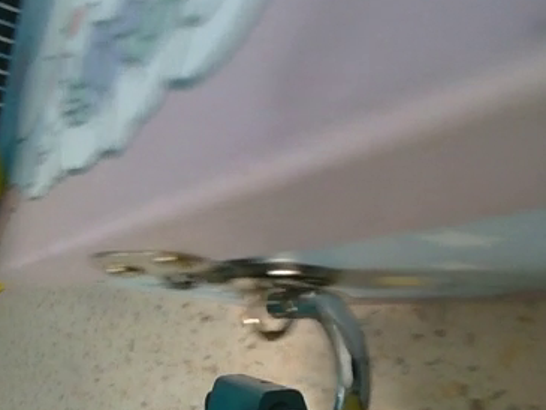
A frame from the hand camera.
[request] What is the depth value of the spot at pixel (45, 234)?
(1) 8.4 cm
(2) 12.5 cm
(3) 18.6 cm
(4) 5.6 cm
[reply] (1)
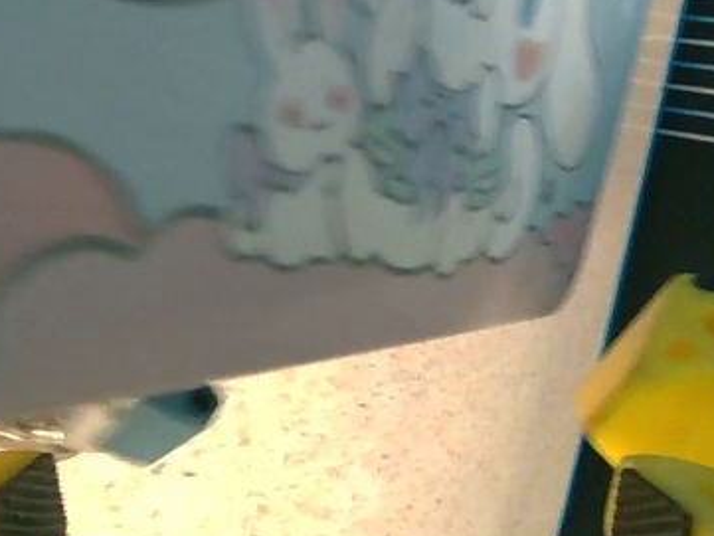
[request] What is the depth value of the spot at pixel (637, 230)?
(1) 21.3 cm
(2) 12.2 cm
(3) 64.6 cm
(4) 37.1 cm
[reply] (3)
